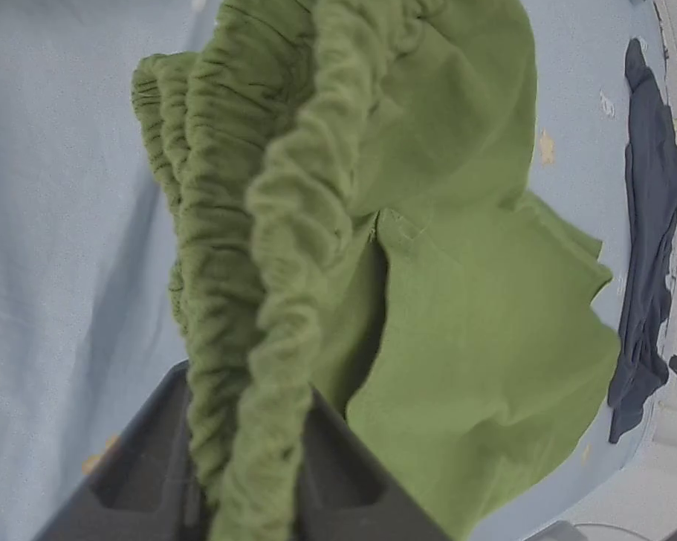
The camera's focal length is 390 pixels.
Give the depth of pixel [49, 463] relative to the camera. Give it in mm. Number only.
146
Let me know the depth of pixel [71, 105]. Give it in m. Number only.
0.127
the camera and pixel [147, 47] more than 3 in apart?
Yes
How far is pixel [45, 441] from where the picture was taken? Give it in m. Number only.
0.144
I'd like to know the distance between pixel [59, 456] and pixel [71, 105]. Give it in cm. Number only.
16.5
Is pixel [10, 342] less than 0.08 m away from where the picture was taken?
No
